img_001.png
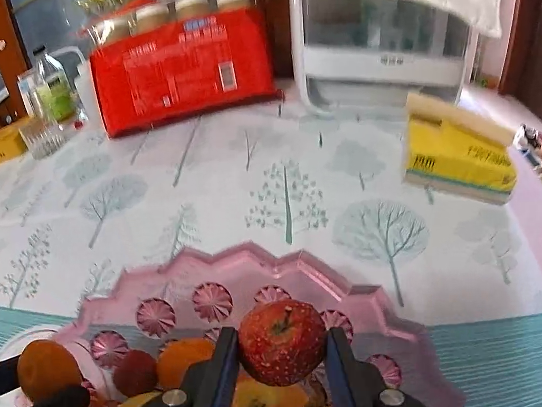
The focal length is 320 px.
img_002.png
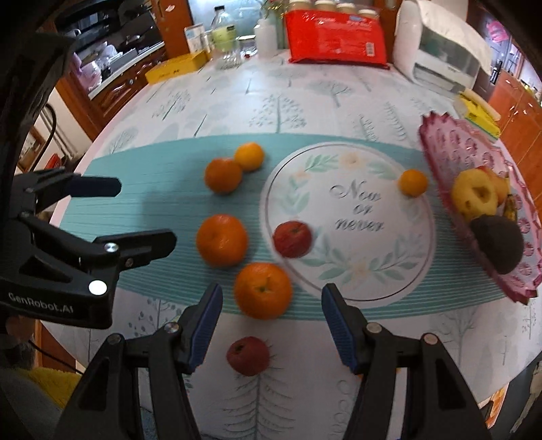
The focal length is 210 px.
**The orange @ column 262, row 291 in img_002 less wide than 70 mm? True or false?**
True.

